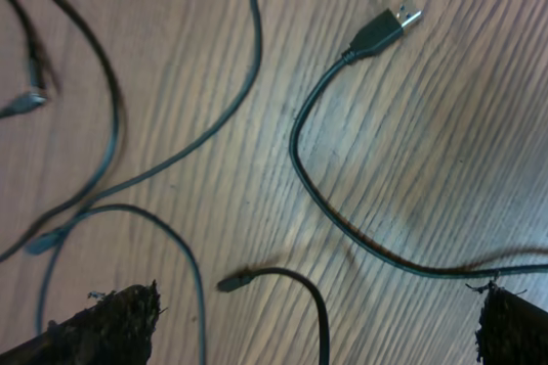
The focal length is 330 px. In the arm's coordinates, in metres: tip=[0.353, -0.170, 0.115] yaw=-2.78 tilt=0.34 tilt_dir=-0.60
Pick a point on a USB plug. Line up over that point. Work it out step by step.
USB plug: at (385, 29)
Going straight down, the gripper lands at: (360, 209)
Offset right in the image ~ 0.012 m
Offset up in the image ~ 0.106 m
Image right, in the arm's axes = (cos(yaw), sin(yaw)) = (cos(-2.78), sin(-2.78)) = (-0.935, -0.354)
Image up, in the arm's axes = (-sin(yaw), cos(yaw)) = (0.354, -0.935)
Move = offset right * image right + offset up * image up = 0.012 * (-0.935, -0.354) + 0.106 * (0.354, -0.935) = (0.026, -0.103) m
Target = tip + move = (0.353, -0.170) + (0.026, -0.103) = (0.379, -0.273) m
Length of the move = sqrt(0.026**2 + (-0.103)**2) = 0.106 m
Lined up before the move (within 0.02 m)? 0.106 >= 0.02, so no
